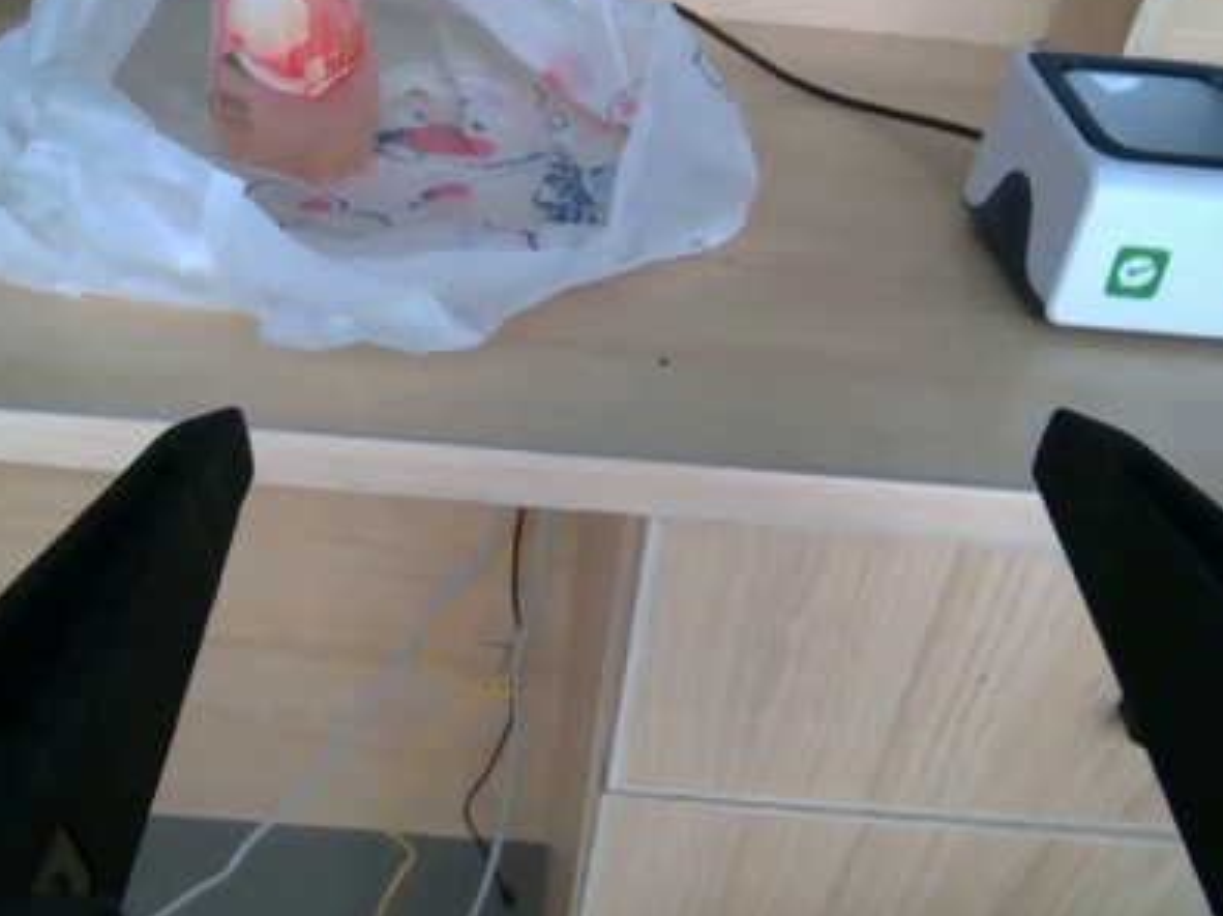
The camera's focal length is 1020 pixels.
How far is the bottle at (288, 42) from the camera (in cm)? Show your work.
Physical span ≈ 5.9 cm
Edge pixels: (213, 45), (368, 39)
Span in the image = √((368 − 213)² + (45 − 39)²) = 155 px
Depth = focal length × physical span / span in the image = 1020 × 5.9 / 155 = 38.8 cm
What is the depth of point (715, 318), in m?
0.337
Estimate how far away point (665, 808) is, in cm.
37.4
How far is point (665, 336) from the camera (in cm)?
32.6
